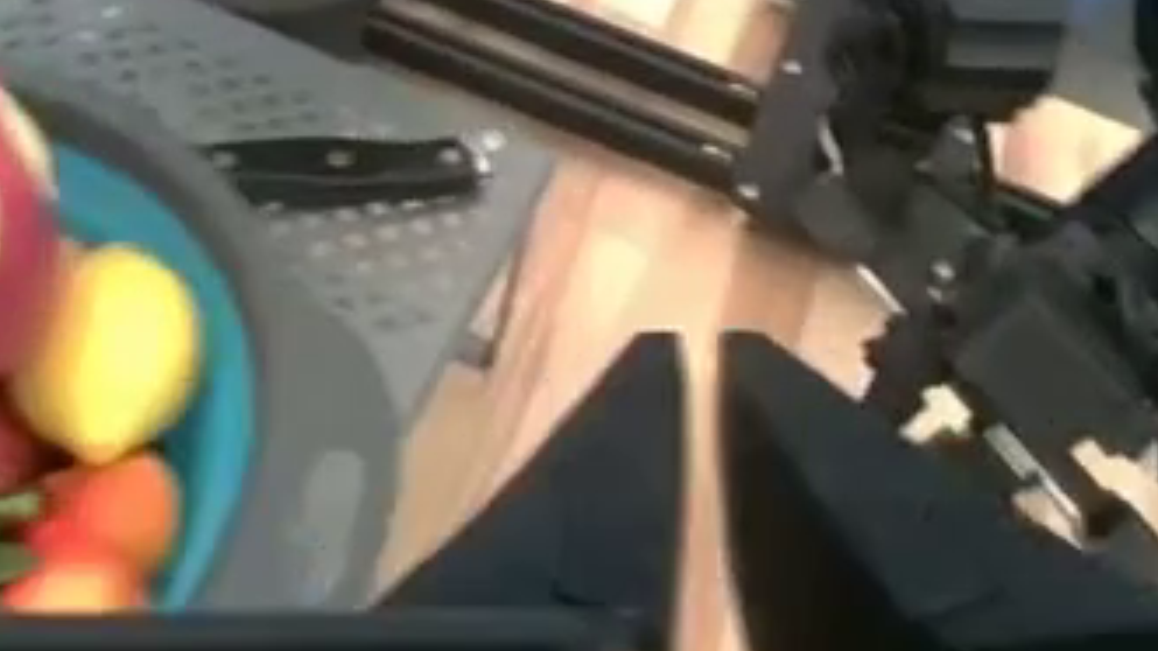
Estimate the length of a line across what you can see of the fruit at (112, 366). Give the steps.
Real span ≈ 4.5 cm
Edges: (68, 449), (166, 267)
Apparent span = √((166 - 68)² + (449 - 267)²) = 207 px
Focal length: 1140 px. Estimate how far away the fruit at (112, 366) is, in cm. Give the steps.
Distance from the camera = focal length · real span / apparent span = 1140 · 4.5 / 207 = 24.8 cm
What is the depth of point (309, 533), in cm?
22.7
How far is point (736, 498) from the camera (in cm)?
9.5
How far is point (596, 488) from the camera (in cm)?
7.1
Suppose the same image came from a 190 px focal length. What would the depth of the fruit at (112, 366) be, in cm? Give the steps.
Distance from the camera = focal length · real span / apparent span = 190 · 4.5 / 207 = 4.1 cm
